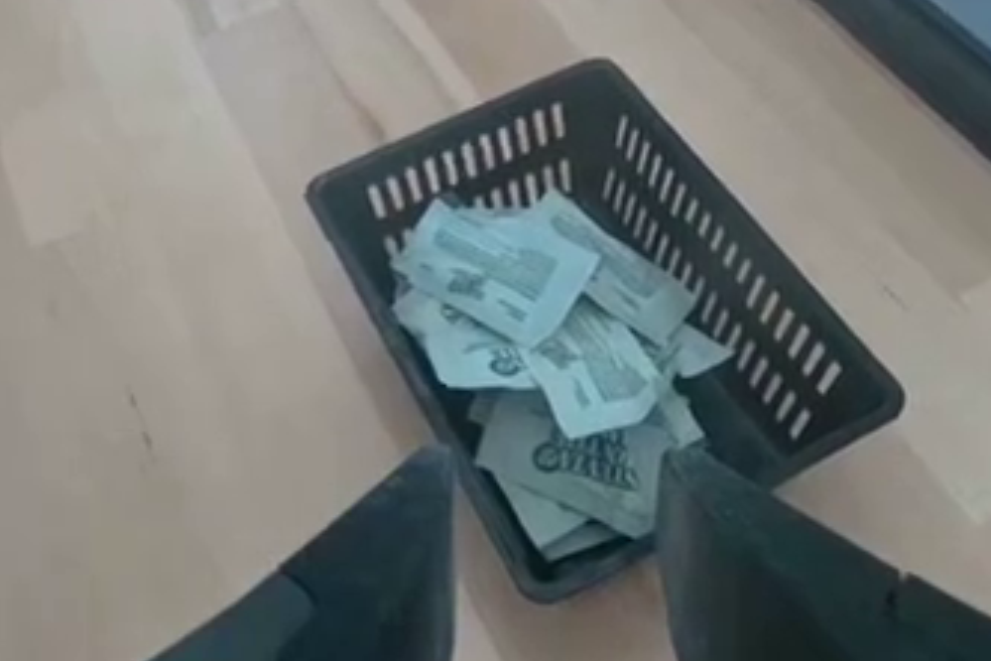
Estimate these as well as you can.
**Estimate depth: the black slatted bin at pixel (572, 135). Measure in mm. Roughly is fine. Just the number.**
339

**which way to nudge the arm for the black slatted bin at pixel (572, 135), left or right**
right

